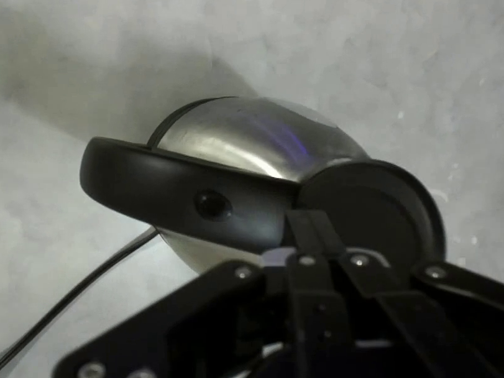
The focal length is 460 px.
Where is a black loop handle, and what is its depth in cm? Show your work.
Location: (203, 199)
Edge pixels: (176, 232), (194, 158)
Apparent size = sqrt((194 - 176)^2 + (232 - 158)^2) = 76 px
True size ≈ 3.8 cm
Distance from the camera = focal length * true size / apparent size = 460 * 3.8 / 76 = 23.0 cm
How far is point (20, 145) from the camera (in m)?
0.398
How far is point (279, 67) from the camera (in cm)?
46.3
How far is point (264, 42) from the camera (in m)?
0.453
